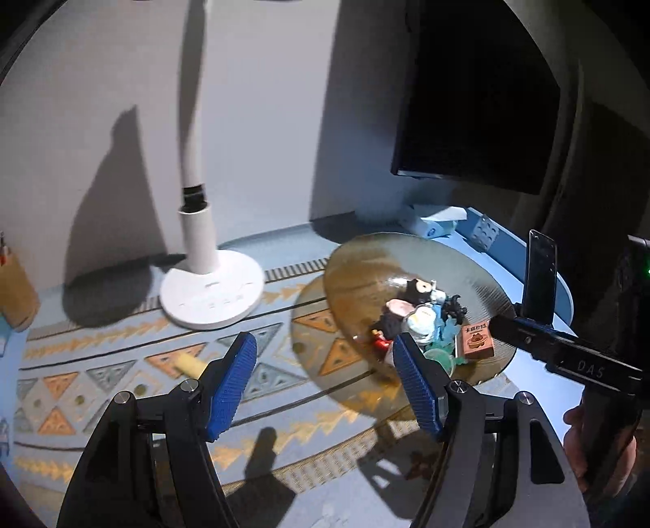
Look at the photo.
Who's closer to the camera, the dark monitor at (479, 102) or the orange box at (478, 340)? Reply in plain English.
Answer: In this photo, of the dark monitor at (479, 102) and the orange box at (478, 340), the one closer to the camera is the orange box.
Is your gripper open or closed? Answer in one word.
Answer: Open
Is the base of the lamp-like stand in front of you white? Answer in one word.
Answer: Yes
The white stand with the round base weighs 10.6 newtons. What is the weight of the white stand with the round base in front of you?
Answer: 10.6 newtons
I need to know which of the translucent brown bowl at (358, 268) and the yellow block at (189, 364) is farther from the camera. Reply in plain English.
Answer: Between the translucent brown bowl at (358, 268) and the yellow block at (189, 364), the greater distance from the camera belongs to the translucent brown bowl.
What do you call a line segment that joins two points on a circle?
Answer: A line segment joining two points on a circle is called a chord.
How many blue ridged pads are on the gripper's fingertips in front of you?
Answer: Two pads
